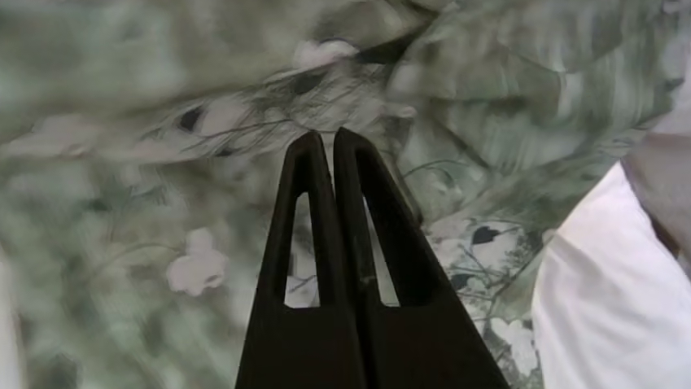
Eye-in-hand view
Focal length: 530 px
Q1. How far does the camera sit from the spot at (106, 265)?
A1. 33.1 centimetres

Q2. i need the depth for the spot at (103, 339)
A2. 31.8 centimetres

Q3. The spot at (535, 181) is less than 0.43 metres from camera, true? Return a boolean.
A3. true

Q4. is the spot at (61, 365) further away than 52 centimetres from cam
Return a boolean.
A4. false

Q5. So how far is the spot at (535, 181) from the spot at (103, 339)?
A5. 28.4 centimetres

